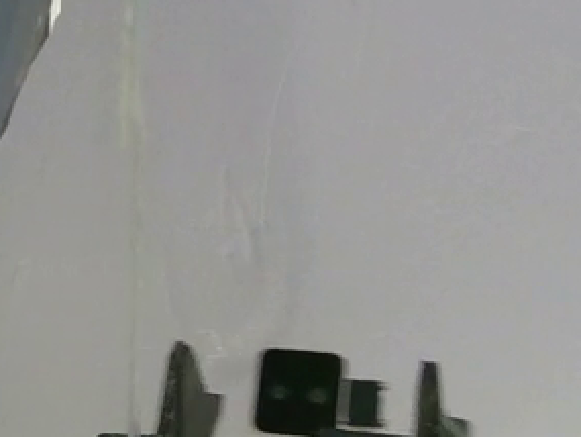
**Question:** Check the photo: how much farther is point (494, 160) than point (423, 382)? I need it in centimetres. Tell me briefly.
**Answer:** Seen from the camera, point (494, 160) lies further off than point (423, 382) by about 23.2 cm.

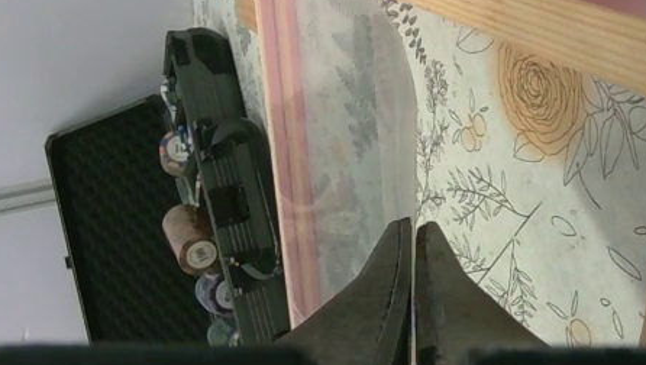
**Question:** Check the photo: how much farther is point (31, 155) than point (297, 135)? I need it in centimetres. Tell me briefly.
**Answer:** Seen from the camera, point (31, 155) lies further off than point (297, 135) by about 48.4 cm.

